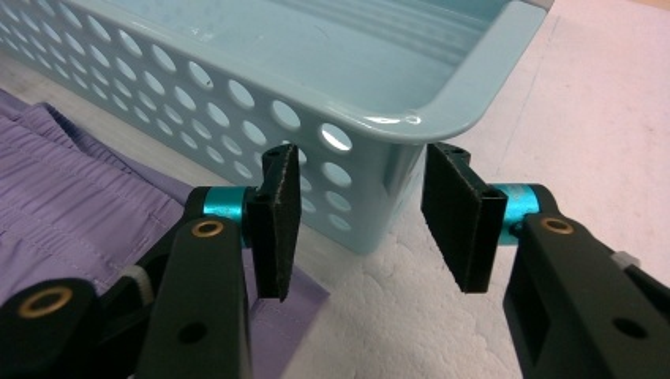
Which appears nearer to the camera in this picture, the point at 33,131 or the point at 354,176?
the point at 354,176

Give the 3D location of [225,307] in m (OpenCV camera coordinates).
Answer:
(-0.017, 0.018, 0.053)

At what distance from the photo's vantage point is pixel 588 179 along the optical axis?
16.3 centimetres

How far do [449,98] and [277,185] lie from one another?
1.66 inches

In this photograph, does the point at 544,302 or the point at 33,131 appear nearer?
the point at 544,302

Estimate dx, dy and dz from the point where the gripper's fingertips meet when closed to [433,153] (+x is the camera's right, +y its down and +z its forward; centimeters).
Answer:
(1.9, -1.7, -1.4)

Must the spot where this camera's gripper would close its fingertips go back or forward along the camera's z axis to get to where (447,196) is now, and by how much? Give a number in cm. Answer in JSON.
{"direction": "back", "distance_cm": 2.2}

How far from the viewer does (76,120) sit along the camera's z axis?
18.2 cm

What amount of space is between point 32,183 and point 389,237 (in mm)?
137

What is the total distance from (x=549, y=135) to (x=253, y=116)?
158 millimetres

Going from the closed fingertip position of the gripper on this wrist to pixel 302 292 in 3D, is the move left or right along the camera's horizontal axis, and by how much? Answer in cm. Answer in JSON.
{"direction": "left", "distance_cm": 2.1}

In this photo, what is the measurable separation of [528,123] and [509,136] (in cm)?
1.6

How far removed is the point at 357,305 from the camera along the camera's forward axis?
129mm

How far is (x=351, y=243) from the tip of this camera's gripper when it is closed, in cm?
2.8

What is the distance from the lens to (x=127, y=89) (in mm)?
144

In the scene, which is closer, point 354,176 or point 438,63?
point 354,176

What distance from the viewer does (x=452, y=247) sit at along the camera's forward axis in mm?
89

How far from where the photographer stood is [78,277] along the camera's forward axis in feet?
0.358

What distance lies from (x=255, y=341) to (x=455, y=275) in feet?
0.241

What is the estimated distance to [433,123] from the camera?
0.070m

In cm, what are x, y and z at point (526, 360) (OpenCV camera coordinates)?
(3.9, 3.5, 6.8)

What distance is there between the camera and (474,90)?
75 millimetres

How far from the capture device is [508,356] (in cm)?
11.9

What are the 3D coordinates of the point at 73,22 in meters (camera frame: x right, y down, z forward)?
(-0.092, -0.058, 0.120)

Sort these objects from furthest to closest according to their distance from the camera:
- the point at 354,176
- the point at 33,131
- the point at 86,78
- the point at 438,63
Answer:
the point at 438,63, the point at 86,78, the point at 33,131, the point at 354,176

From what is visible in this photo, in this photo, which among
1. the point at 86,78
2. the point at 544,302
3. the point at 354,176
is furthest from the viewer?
the point at 86,78

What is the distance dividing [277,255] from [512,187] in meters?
0.059
